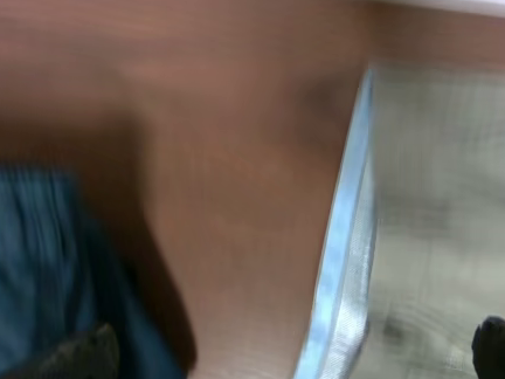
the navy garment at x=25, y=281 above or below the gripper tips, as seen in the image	Above.
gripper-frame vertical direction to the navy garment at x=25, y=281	Down.
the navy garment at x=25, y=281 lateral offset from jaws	Left 14.0 centimetres.
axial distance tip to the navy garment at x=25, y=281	8.7 centimetres.
